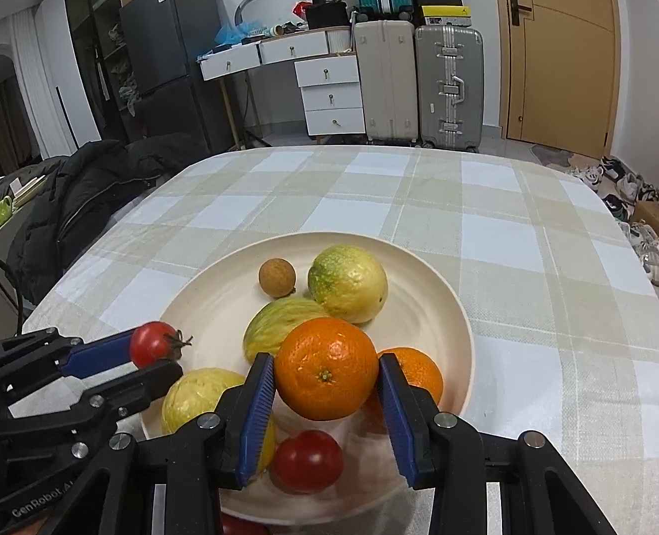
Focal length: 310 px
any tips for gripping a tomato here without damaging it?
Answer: Grip lightly around its sides, don't squeeze.
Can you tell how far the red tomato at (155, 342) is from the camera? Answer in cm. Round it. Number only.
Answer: 13
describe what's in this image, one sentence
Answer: A robot gripper holds an orange over a plate of fruit and tomatoes on a checked tablecloth, while another gripper holds a small tomato by the plate, with suitcases, drawers and a door in the background.
